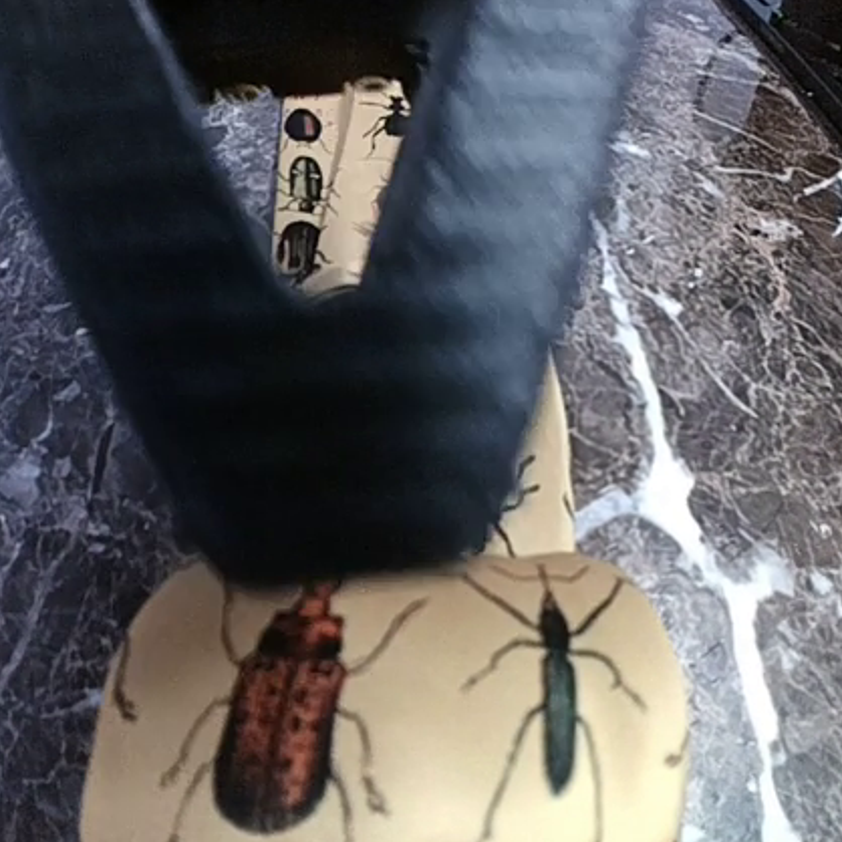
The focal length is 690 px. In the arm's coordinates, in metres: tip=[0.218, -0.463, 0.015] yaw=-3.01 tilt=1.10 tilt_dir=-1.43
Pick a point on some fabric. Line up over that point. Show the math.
Fabric: at (391, 724)
Going straight down, the gripper lands at: (370, 768)
Offset right in the image ≈ 0.002 m
Offset up in the image ≈ -0.005 m, after correcting for the viewing angle (in raw pixels, the point is above the landing spot)
Image right, in the arm's axes = (cos(yaw), sin(yaw)) = (cos(-3.01), sin(-3.01)) = (-0.991, -0.131)
Image up, in the arm's axes = (-sin(yaw), cos(yaw)) = (0.131, -0.991)
Move = offset right × image right + offset up × image up = 0.002 × (-0.991, -0.131) + (-0.005) × (0.131, -0.991) = (-0.003, 0.005) m
New position = tip + move = (0.218, -0.463) + (-0.003, 0.005) = (0.215, -0.458) m
Distance to move = √((-0.003)² + 0.005²) = 0.006 m
Lined up before the move (within 0.02 m)? 0.006 < 0.02, so yes
